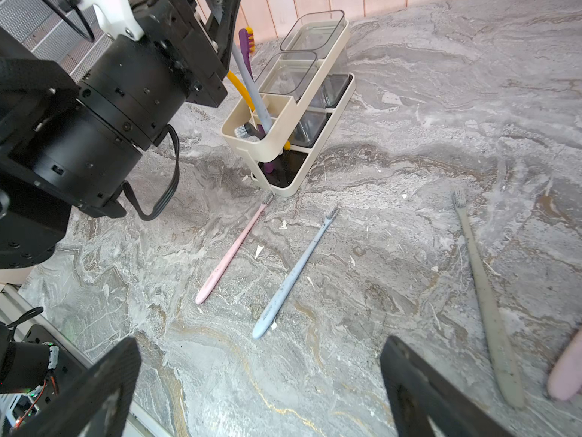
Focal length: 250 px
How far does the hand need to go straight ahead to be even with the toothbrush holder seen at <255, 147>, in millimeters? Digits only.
241
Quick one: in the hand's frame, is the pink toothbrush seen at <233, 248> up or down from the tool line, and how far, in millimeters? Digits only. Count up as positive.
-129
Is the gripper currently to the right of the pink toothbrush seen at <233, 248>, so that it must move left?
Yep
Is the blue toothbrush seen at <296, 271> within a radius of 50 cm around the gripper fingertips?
Yep
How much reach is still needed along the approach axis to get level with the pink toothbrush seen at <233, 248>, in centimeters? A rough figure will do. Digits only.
25
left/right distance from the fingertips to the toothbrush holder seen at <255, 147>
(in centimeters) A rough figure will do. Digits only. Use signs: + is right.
-1
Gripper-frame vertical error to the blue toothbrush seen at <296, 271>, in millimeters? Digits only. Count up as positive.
-120
